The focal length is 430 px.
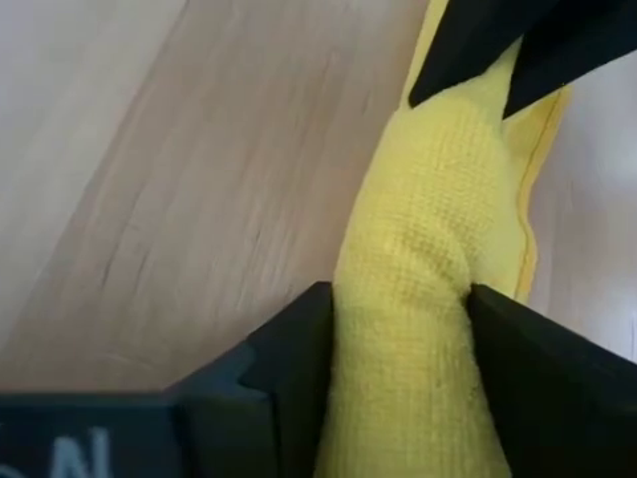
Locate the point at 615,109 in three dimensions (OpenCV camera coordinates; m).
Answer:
(0.137, -0.060, 0.187)

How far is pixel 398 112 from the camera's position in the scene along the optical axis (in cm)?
11.9

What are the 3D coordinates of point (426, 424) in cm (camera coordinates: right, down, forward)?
(2.2, 3.8, 8.6)

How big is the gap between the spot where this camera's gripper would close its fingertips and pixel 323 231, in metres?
0.027

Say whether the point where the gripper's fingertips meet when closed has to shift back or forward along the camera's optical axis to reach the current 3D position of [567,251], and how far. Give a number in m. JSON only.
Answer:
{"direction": "forward", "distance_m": 0.045}

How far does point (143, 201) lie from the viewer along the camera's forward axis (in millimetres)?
93

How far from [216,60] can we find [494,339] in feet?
0.296

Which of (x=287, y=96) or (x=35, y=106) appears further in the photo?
(x=287, y=96)

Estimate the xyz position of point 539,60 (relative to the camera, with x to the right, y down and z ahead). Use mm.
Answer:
(62, -50, 114)

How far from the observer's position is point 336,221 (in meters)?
0.112

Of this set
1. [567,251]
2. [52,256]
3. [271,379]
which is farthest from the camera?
[567,251]

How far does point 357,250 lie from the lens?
3.98 inches

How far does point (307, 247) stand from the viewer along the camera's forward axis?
107 mm

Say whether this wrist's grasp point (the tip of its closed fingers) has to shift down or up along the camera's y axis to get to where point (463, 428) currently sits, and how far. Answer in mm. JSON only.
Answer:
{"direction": "down", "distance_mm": 21}

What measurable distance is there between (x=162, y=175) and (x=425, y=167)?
0.061 metres

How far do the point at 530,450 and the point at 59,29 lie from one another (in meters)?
0.123

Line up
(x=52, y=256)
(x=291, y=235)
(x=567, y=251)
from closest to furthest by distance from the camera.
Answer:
(x=52, y=256)
(x=291, y=235)
(x=567, y=251)

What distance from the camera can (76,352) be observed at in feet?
0.274

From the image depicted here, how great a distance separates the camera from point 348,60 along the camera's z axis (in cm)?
12.4

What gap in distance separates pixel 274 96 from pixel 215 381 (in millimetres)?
75

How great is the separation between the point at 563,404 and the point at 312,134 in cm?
8.4

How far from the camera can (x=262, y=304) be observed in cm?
10.0

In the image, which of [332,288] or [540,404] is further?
[332,288]

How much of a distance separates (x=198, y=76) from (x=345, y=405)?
82 millimetres

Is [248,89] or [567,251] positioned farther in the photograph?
[567,251]

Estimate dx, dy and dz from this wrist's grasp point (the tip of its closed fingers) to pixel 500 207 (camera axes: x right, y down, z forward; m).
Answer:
(0.030, -0.027, 0.004)

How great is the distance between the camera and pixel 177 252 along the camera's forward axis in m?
0.094
